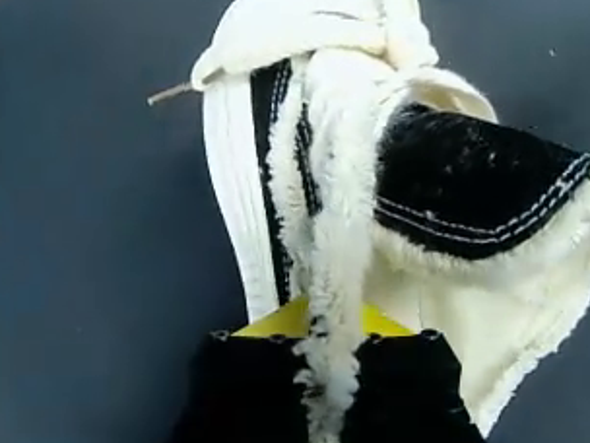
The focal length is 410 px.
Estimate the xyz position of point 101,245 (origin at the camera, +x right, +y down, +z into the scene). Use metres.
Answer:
(-0.121, 0.019, 0.239)

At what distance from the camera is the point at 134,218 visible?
0.243 m

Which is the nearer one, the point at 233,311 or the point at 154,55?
the point at 233,311

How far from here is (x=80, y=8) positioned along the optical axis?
0.293 m

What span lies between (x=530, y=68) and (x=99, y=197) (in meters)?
0.329

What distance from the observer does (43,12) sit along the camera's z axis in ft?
0.971

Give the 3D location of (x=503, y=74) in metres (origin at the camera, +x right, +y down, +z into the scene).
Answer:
(0.157, -0.106, 0.265)

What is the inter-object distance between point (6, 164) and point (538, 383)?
395 mm

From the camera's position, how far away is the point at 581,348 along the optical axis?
212mm

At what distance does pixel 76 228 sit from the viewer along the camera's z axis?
0.794 feet

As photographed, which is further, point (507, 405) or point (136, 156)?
point (136, 156)

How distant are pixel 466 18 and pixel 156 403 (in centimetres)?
35.3

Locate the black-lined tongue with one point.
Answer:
[480, 179]

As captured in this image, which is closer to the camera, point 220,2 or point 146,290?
point 146,290

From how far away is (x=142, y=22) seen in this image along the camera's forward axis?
0.285 m

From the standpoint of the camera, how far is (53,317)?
8.93 inches

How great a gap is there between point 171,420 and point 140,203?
13.4 centimetres

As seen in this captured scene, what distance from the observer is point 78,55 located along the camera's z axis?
27.9 centimetres
